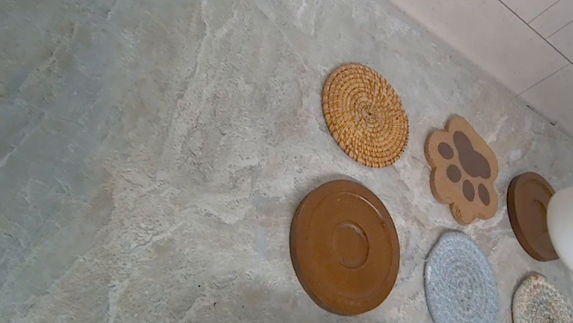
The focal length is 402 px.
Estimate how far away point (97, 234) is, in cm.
26.3
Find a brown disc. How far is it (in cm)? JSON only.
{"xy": [530, 214], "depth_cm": 51.6}
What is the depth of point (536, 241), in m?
0.508
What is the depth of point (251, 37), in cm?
37.2
